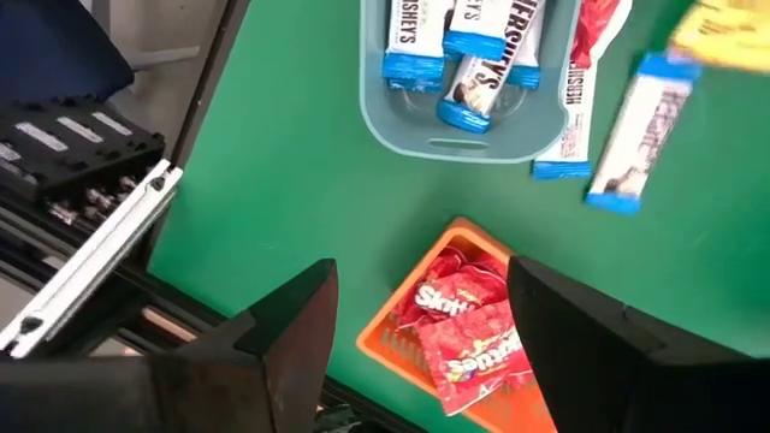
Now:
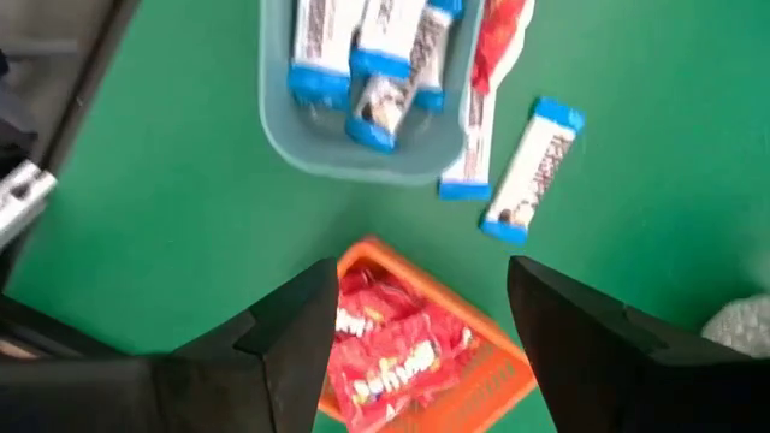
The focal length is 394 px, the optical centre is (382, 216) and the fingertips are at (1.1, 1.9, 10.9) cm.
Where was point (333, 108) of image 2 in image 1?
[426, 93]
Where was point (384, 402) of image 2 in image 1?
[477, 381]
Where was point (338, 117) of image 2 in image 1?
[431, 102]
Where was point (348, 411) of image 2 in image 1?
[442, 389]
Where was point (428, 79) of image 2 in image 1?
[523, 56]
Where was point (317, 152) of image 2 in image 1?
[411, 137]
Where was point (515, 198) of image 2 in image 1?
[622, 166]
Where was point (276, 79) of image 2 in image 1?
[372, 69]
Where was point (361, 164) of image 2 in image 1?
[456, 147]
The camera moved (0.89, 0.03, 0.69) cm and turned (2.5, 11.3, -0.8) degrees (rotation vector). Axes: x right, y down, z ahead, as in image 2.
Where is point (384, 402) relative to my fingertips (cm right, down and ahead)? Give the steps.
In image 1: (477, 381)
Lens distortion: small, but the shift is too small to rely on once the turn is undone
Estimated depth ≈ 26.2 cm
Right of the camera = (x - centre x) * depth / focal length = (384 - 382) * 26.2 / 394 = 0.1 cm
Down from the camera = (y - centre y) * depth / focal length = (402 - 216) * 26.2 / 394 = 12.4 cm
Offset = (right, down, depth) - fingertips = (0.1, 12.4, 26.2) - (1.1, 1.9, 10.9) = (-1.0, 10.5, 15.3) cm
Between the fingers? no
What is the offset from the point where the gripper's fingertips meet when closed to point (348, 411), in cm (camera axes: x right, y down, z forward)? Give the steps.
In image 1: (442, 389)
Lens distortion: small
Corrected for the turn = (442, 389) rotated by (-2.5, -11.3, 0.8) degrees = (362, 408)
Parallax in x = 362 - 348 = 14 px
Pixels from centre = 362 - 382 = -20 px
Depth = (focal length * move right - pixels from centre * move ahead) / parallax = (394 * 0.89 - (-20) * 0.69) / 14 = (350.66 - (-13.8)) / 14 = 364.46 / 14 = 26.0 cm
Right of the camera ≈ -2.3 cm
Down from the camera ≈ 13.0 cm
Offset = (right, down, depth) - fingertips = (-2.3, 13.0, 26.0) - (1.1, 1.9, 10.9) = (-3.4, 11.1, 15.1) cm
Between the fingers? no
